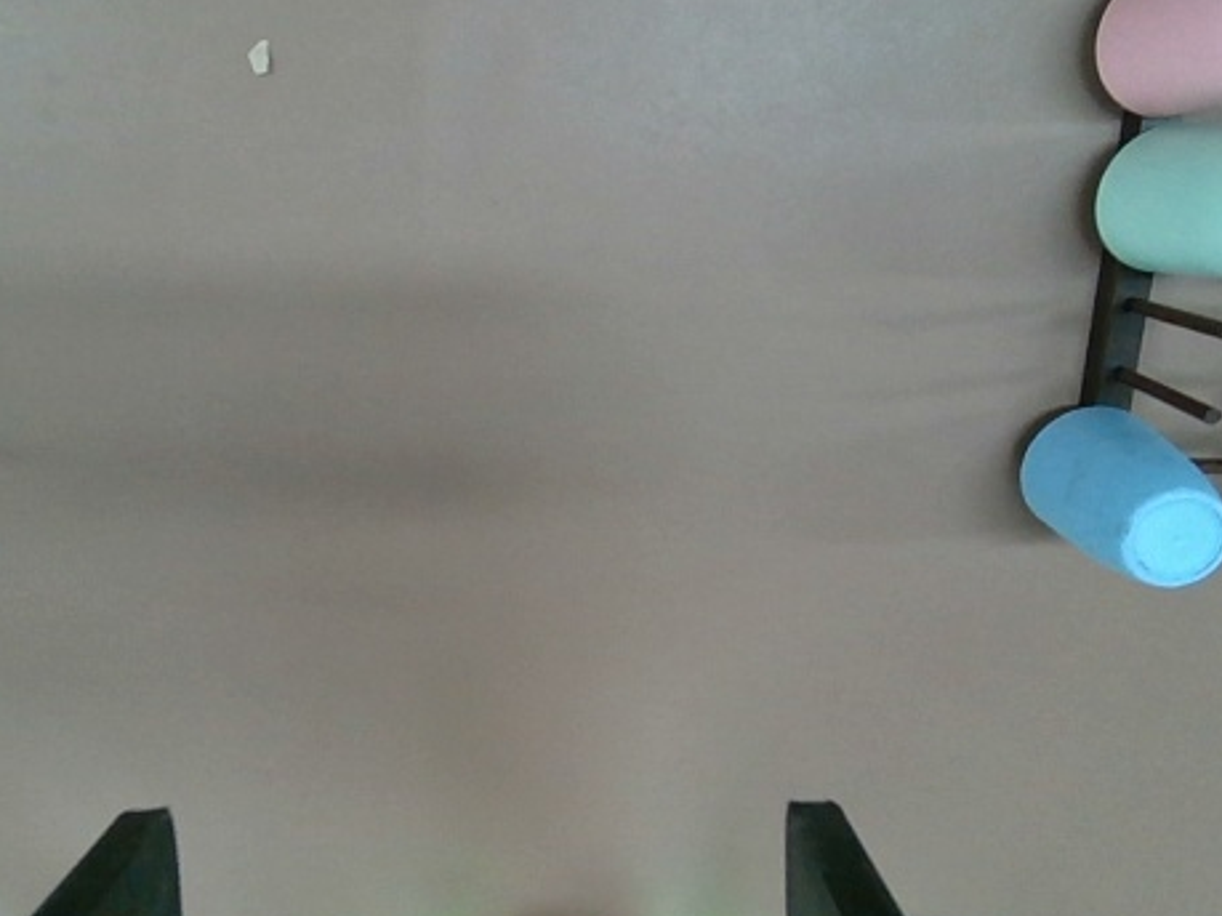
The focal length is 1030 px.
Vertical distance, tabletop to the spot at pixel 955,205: 0.000 m
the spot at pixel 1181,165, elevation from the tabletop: 0.067 m
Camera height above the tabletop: 0.598 m
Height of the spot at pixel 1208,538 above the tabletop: 0.133 m
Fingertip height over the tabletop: 0.459 m
